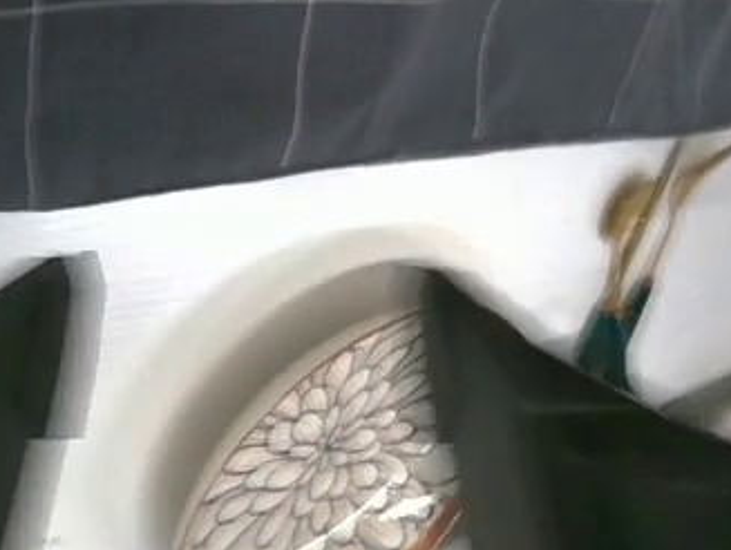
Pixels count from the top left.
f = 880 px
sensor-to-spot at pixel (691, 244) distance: 24.1 inches
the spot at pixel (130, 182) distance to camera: 11.2 inches
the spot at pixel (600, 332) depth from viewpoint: 22.8 inches
